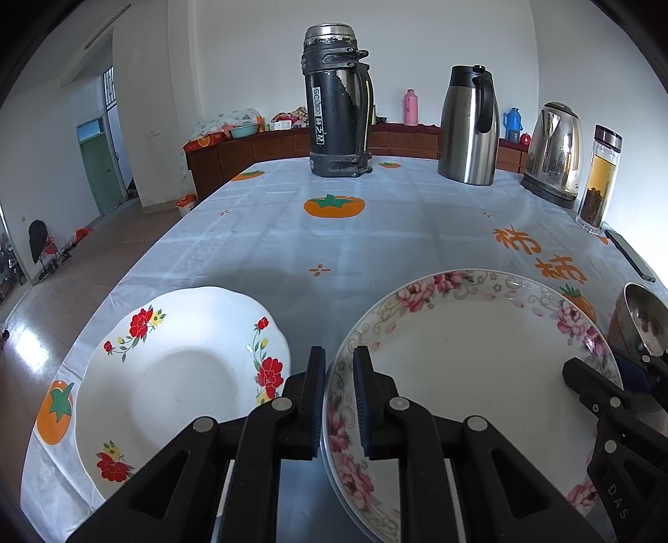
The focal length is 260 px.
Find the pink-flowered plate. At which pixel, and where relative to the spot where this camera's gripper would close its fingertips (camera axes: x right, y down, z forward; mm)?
[472, 359], offset (86, 11, 11)

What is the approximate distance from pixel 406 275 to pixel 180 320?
19.8cm

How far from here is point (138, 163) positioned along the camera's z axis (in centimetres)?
248.4

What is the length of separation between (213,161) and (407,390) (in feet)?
8.643

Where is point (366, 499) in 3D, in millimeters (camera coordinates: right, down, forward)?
(11, 84, 75)

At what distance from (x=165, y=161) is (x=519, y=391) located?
3.700m

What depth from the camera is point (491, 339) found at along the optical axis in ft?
0.476

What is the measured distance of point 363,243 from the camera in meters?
0.274

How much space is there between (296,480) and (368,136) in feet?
1.687

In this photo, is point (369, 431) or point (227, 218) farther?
point (227, 218)

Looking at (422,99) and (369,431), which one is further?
(422,99)

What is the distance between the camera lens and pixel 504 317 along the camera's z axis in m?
0.148

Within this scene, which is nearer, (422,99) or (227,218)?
(227,218)

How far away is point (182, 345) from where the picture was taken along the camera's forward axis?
17.1 cm

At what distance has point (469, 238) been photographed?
0.907ft

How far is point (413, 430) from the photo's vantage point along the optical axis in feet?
0.204

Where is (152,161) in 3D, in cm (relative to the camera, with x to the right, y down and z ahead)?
(-246.7, -168.2, 246.3)

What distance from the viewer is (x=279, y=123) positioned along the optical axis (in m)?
1.964
